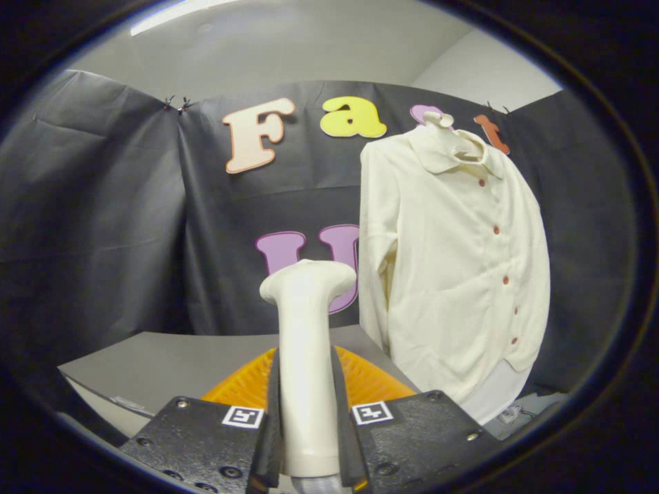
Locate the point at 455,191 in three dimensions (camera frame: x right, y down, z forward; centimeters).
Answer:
(21.5, -10.8, 32.9)

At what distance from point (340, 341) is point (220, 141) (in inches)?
31.33

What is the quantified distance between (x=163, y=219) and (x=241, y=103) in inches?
24.06

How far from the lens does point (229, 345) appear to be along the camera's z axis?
0.340 m

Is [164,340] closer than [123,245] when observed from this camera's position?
Yes

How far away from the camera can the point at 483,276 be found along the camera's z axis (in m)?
0.306

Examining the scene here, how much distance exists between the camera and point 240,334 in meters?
0.652

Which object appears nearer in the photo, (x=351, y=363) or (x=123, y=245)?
(x=351, y=363)

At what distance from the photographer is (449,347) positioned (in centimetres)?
27.3

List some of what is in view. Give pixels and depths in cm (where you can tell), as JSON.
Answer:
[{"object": "hanger", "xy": [447, 134]}, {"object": "steamer", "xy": [307, 357], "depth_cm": 11.2}, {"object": "black cloth wall", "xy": [90, 226]}, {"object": "shirt", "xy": [447, 274], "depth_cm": 29.9}, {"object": "grey table", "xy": [152, 363], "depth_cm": 22.5}, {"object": "orange ribbed mat", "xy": [372, 381], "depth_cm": 9.3}]

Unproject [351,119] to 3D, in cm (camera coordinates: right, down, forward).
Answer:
(9.3, -54.7, 71.5)

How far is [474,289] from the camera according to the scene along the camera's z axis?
0.299 metres

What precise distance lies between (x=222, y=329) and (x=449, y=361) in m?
0.618

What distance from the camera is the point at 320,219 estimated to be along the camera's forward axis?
2.180ft

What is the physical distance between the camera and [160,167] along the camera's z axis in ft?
1.724

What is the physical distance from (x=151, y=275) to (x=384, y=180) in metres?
0.579

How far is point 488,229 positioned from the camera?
32.5 cm

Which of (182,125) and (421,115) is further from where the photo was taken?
(421,115)
